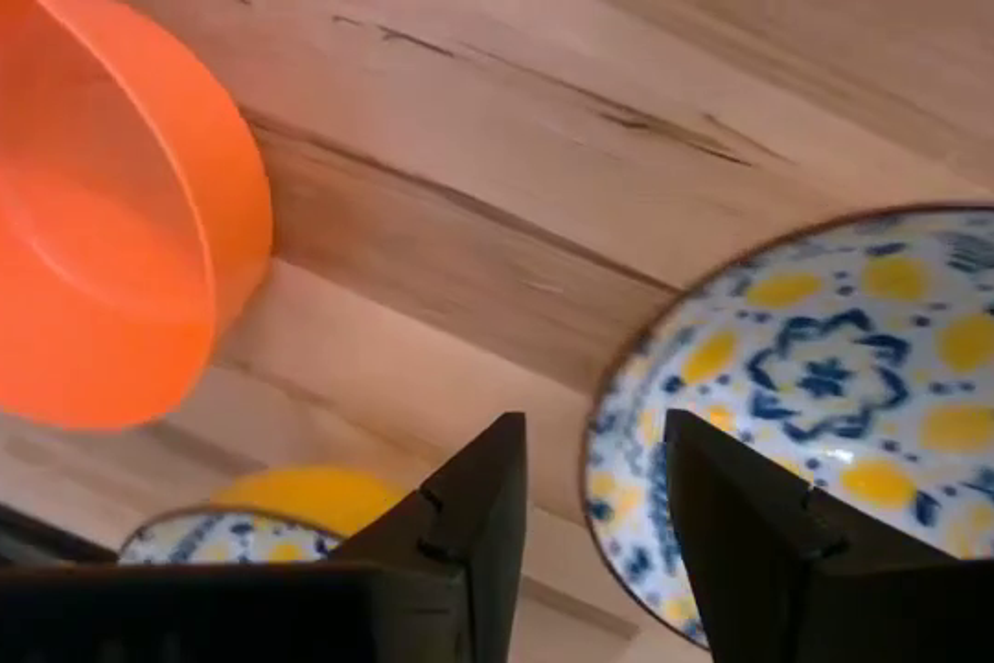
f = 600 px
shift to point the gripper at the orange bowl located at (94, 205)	0.150 meters left; 0.028 meters up.
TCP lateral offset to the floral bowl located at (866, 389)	0.076 meters right.
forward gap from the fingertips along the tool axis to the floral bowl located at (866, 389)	0.050 meters.
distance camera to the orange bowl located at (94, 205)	0.182 meters.
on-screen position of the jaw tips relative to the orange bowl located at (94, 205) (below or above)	Below.
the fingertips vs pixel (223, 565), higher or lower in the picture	Higher.
